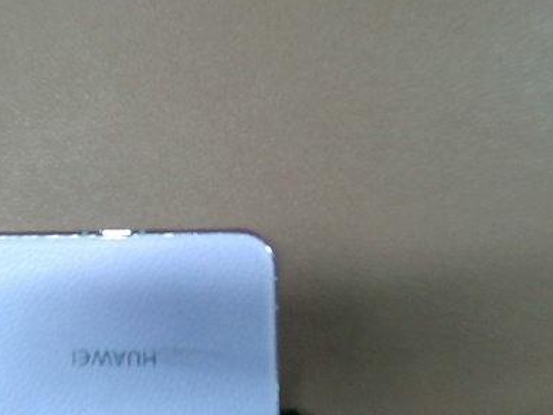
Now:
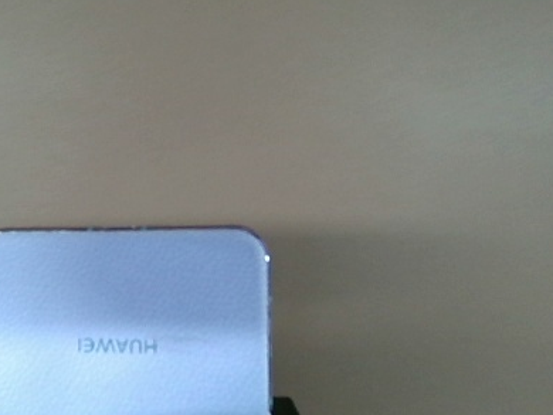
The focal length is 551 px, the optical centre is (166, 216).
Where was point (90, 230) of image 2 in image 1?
moved
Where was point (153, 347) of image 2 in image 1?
moved
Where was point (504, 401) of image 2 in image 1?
out of view
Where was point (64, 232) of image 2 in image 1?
moved
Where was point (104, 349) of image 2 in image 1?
moved
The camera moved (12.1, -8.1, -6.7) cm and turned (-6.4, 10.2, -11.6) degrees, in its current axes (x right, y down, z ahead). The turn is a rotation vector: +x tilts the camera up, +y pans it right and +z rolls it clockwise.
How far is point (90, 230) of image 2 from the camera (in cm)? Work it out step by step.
In image 1: it moved, so can't triangulate
Estimated depth ~ 14.0 cm
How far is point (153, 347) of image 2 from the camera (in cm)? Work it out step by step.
In image 1: it moved, so can't triangulate
Estimated depth ~ 13.7 cm
